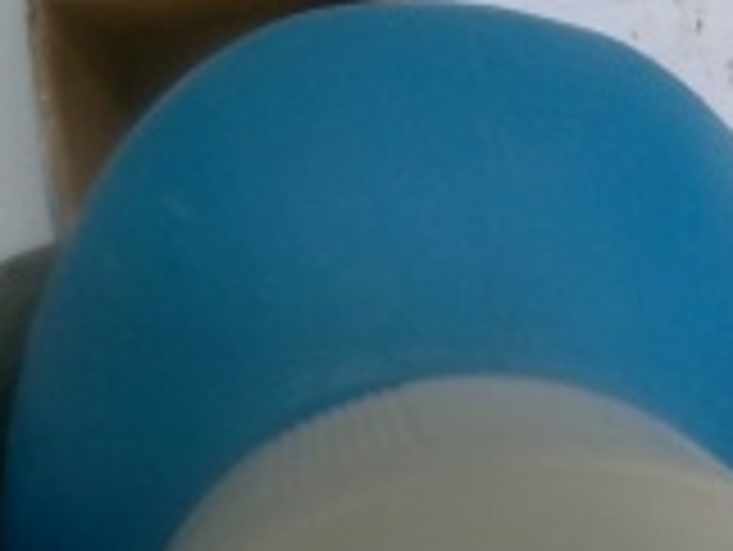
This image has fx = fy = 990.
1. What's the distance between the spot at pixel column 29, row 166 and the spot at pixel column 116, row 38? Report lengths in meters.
0.122
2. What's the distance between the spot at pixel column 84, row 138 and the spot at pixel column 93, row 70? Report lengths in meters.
0.037
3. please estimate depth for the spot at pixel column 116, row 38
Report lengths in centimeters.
32.8
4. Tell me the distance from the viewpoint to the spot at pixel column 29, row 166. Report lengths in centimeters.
42.6
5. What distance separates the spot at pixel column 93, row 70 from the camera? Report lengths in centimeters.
31.7
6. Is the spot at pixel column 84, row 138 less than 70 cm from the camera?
yes
